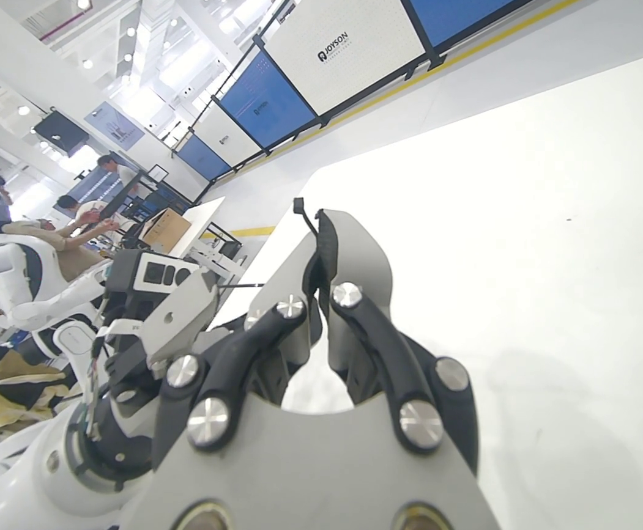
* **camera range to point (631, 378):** 17.5 cm
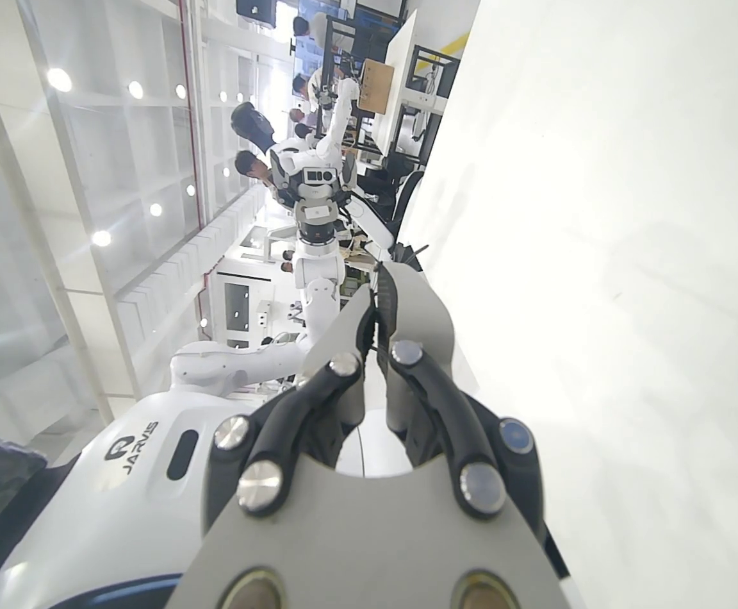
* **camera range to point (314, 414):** 7.7 cm
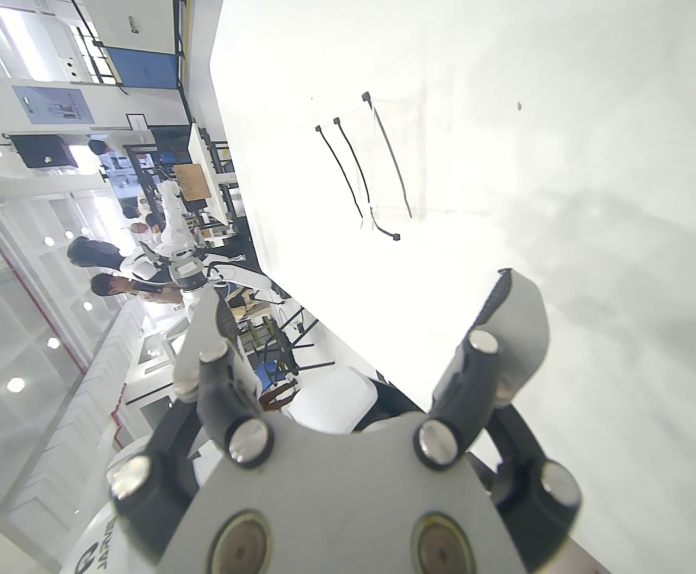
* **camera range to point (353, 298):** 35.5 cm
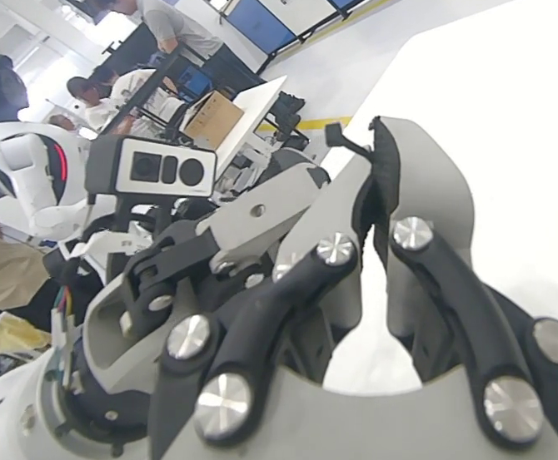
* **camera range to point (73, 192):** 163.2 cm
